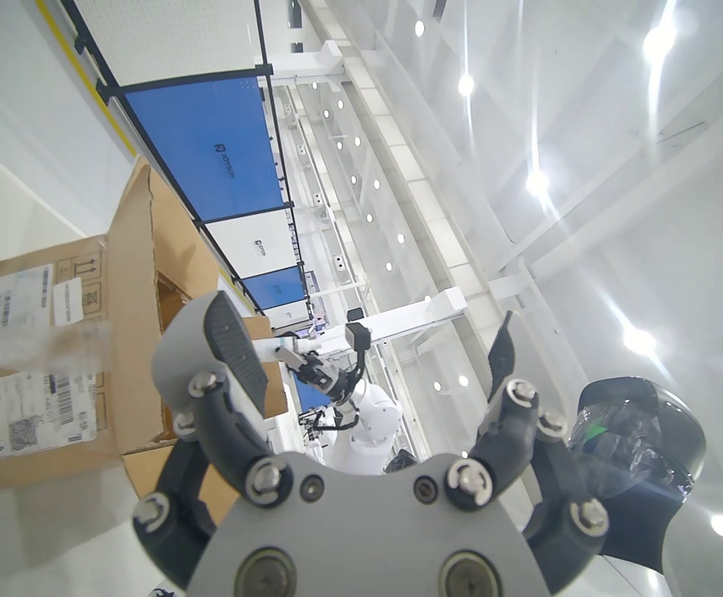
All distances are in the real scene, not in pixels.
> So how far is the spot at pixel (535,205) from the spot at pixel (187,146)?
473 centimetres
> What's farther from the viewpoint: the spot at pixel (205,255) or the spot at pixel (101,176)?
The spot at pixel (101,176)
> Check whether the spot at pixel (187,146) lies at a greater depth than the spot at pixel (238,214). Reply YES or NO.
NO
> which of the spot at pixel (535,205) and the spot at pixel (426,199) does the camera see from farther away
The spot at pixel (426,199)
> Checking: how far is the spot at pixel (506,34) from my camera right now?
386 centimetres
